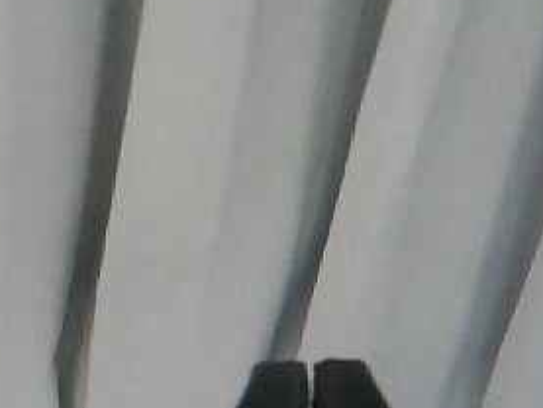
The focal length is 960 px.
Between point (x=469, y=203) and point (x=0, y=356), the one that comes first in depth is point (x=469, y=203).
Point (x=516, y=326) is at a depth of 55.1 centimeters.
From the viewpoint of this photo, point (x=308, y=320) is 58.5 centimeters away.
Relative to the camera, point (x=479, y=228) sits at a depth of 54.6 centimeters.
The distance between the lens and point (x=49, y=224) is 58.5 centimeters.
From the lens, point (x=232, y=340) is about 59.5 centimeters away.
